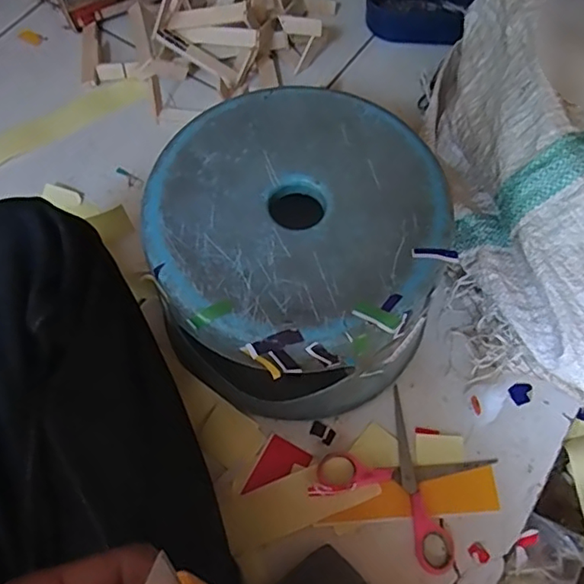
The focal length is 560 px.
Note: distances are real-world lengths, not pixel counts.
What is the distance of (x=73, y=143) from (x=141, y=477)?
0.414 metres

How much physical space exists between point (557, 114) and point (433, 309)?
0.202 m

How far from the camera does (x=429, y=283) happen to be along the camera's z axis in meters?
0.383

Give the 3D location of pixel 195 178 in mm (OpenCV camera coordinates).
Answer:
(-72, -85, 419)

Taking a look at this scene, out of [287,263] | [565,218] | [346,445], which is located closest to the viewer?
[287,263]

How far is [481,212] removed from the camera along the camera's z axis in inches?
20.03

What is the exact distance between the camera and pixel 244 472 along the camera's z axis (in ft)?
1.583

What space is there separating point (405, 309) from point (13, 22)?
659 millimetres

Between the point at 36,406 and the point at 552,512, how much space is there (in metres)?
0.509

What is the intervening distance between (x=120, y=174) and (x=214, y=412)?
0.288 metres

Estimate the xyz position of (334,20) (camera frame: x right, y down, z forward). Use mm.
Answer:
(54, -344, 711)

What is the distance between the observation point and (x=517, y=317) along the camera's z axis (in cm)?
46.3

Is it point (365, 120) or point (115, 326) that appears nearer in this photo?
point (115, 326)

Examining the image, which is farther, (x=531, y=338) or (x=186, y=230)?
(x=531, y=338)

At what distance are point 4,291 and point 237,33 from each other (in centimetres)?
41.6

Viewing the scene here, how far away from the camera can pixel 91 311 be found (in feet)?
1.265

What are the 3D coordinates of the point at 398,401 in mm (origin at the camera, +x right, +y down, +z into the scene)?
(97, 100, 510)

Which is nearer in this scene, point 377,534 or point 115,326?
point 115,326

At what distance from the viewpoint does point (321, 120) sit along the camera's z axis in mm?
446

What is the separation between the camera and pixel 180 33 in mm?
647

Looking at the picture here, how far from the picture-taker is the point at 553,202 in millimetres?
438

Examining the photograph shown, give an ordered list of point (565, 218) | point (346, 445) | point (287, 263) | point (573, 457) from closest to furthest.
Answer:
point (287, 263) → point (565, 218) → point (346, 445) → point (573, 457)

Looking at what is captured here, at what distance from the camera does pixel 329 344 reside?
1.203ft
